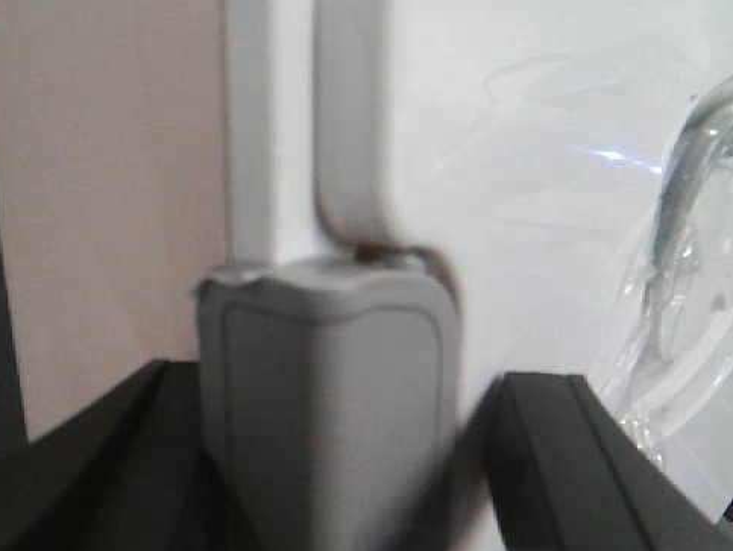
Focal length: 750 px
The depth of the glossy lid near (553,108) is 11.4 centimetres.
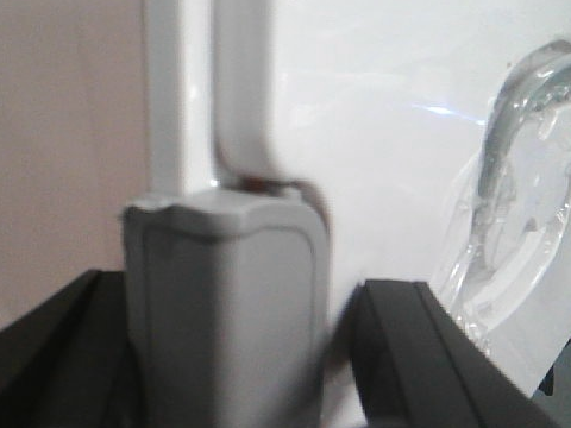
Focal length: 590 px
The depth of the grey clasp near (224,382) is 9.2 centimetres.
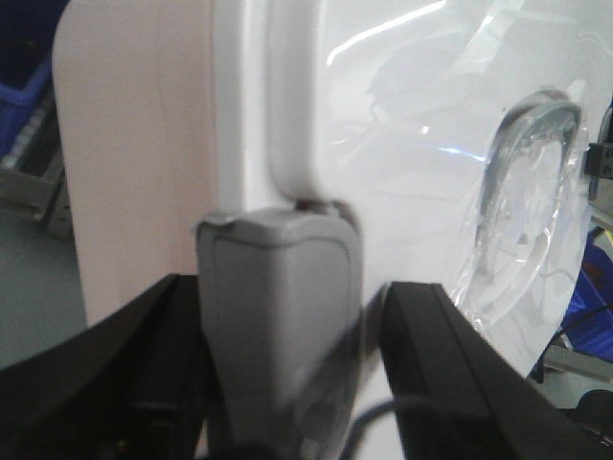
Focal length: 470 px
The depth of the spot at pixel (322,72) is 9.2 centimetres.
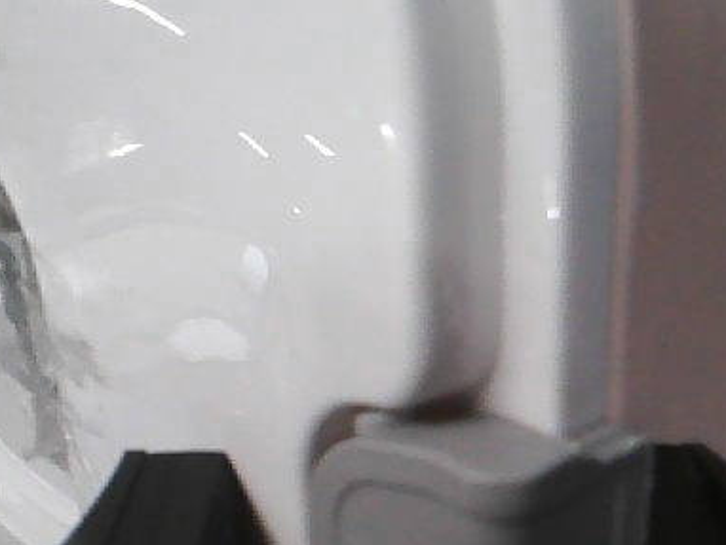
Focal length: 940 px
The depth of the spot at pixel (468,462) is 7.9 centimetres.
